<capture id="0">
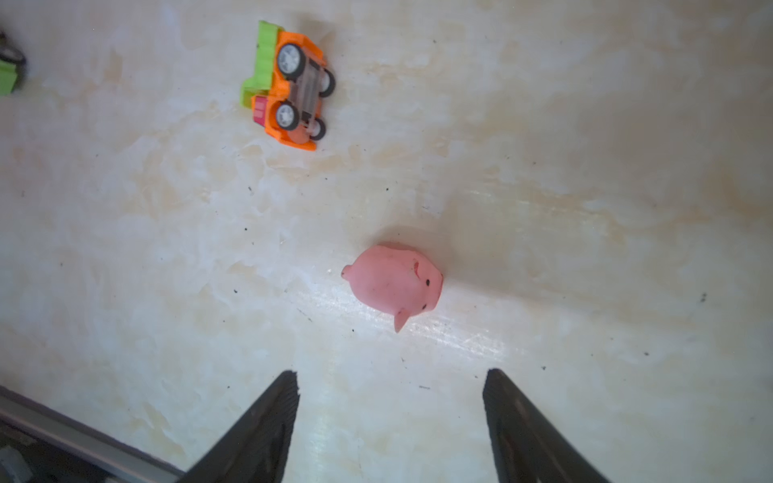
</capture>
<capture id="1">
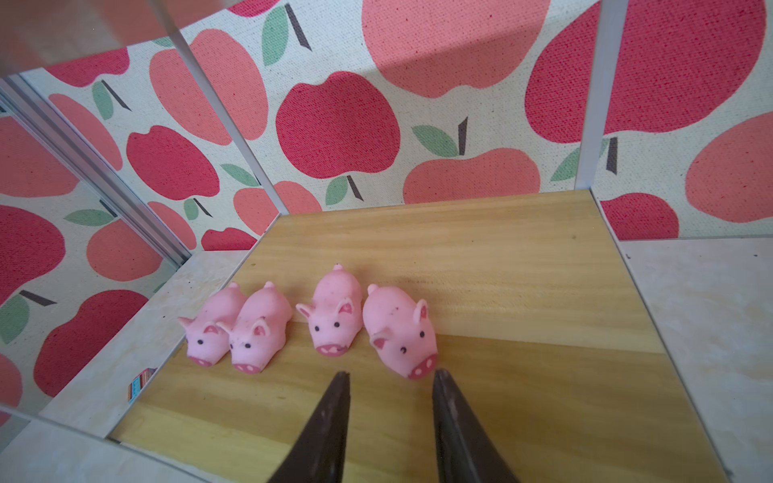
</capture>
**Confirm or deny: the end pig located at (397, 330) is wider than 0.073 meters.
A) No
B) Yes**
A

